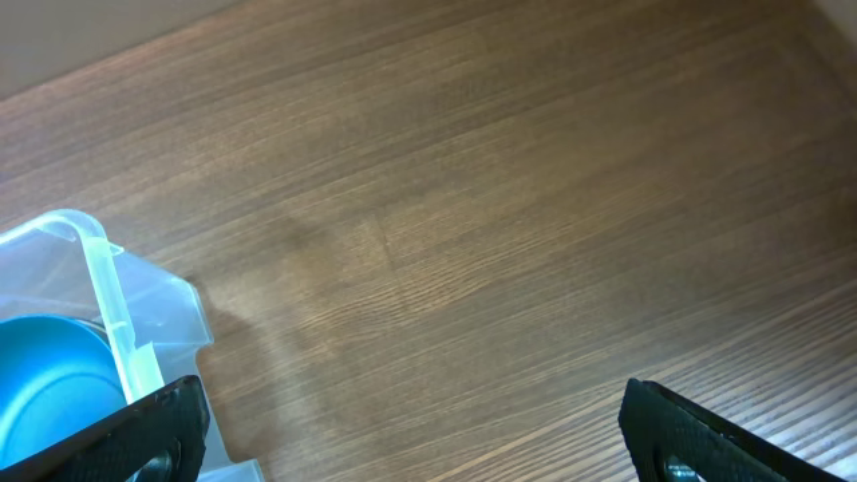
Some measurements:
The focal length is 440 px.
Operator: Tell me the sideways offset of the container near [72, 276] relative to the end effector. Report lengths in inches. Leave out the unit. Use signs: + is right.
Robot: -10.1
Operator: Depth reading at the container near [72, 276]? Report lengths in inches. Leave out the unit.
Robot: 12.2
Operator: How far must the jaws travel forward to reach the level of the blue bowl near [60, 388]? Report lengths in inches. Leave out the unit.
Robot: 7.4
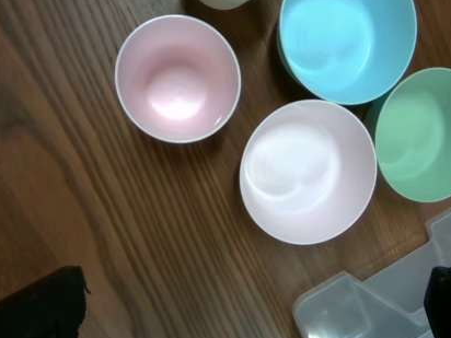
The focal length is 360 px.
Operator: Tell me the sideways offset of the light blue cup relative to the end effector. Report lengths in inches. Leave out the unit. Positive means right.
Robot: +3.3
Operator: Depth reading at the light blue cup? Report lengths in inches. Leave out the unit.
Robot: 12.7
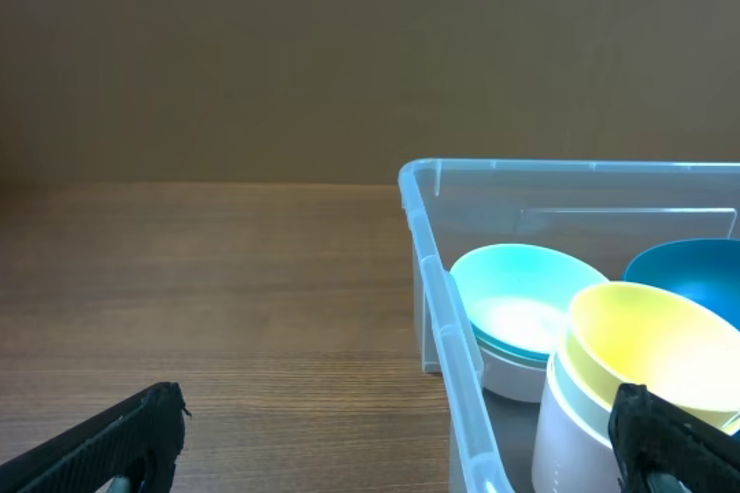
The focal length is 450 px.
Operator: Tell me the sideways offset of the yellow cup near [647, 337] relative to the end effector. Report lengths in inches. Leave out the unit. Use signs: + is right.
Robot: +4.5
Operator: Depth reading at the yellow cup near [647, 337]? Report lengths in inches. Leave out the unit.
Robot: 8.1
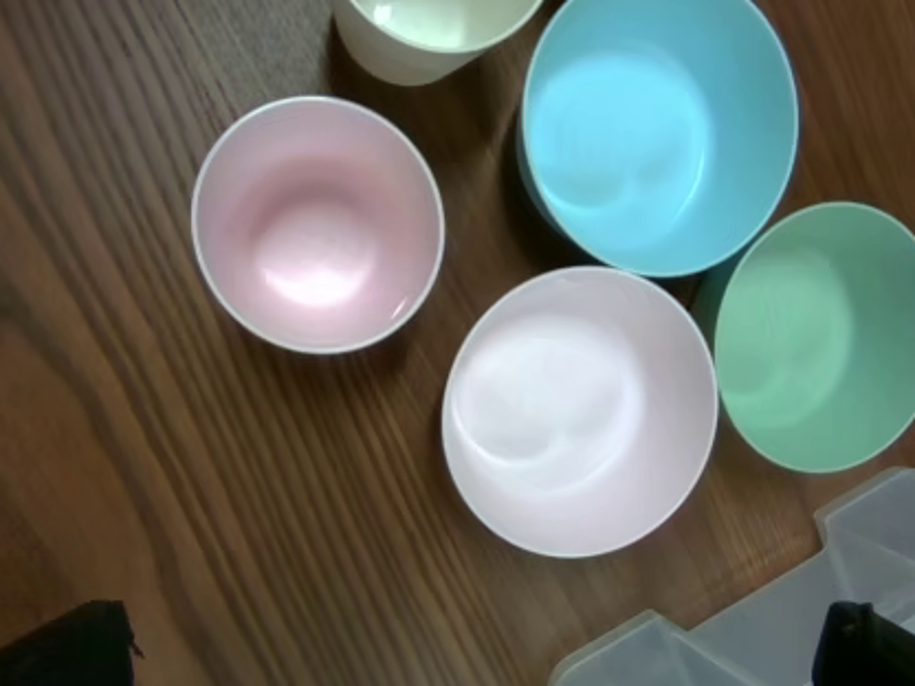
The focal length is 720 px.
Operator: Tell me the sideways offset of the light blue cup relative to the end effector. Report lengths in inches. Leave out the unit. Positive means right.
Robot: +3.3
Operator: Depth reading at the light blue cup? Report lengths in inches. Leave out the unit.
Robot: 12.7
